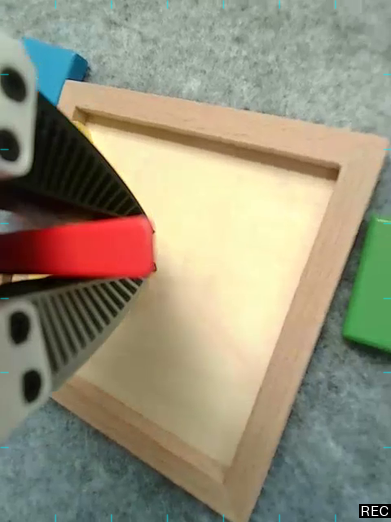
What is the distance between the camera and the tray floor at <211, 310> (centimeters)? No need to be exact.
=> 12 cm
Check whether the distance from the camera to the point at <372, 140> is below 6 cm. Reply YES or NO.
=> NO
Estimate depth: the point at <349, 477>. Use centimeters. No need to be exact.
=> 11 cm
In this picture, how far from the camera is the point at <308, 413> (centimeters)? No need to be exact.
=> 11 cm
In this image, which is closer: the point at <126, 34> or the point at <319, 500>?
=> the point at <319, 500>
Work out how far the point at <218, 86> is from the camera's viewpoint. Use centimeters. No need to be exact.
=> 13 cm
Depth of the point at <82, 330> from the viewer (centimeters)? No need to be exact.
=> 9 cm
